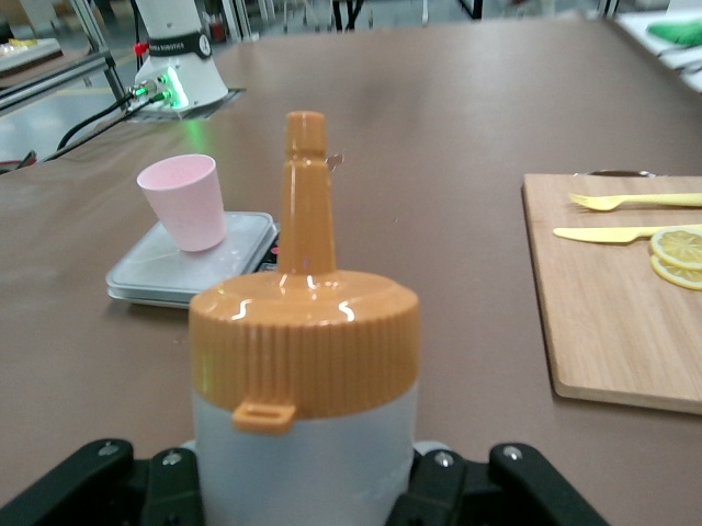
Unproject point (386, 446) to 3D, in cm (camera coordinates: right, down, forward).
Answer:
(0.7, 3.8, 8.9)

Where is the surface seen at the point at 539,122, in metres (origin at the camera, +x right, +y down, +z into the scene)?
(0.312, -0.241, 0.710)

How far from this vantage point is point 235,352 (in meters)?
0.081

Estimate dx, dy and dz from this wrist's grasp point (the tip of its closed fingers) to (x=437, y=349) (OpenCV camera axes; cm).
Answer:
(8.3, 1.4, 20.6)

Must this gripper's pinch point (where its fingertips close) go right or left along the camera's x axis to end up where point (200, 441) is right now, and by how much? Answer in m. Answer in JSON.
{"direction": "left", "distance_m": 0.022}

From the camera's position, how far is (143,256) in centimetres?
45.7

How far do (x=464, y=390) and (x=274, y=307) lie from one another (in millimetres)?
285

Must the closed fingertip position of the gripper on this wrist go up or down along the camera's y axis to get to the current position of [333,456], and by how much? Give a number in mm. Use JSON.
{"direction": "up", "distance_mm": 22}

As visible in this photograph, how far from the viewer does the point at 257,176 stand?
2.164 feet

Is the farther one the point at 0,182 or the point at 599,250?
the point at 0,182

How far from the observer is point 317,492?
0.082m

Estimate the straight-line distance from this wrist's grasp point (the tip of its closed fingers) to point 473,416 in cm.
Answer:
19.2

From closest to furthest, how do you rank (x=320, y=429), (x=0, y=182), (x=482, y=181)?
(x=320, y=429), (x=482, y=181), (x=0, y=182)

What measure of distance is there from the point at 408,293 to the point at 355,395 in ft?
0.260

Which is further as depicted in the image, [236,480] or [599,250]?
[599,250]

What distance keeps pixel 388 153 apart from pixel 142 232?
15.01 inches

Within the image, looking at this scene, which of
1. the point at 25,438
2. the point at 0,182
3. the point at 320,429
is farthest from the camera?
the point at 0,182

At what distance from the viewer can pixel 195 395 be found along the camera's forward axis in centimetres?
8.9

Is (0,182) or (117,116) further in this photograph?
(117,116)

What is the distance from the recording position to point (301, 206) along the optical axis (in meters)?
0.096

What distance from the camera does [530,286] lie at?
41.6 centimetres

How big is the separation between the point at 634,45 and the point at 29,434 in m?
1.311

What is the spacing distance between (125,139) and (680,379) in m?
0.947

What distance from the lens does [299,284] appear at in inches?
3.75

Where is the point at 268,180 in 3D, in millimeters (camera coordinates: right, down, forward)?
(-130, -129, 646)

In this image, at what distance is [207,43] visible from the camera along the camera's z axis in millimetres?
907

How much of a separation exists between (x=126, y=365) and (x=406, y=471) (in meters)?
0.372
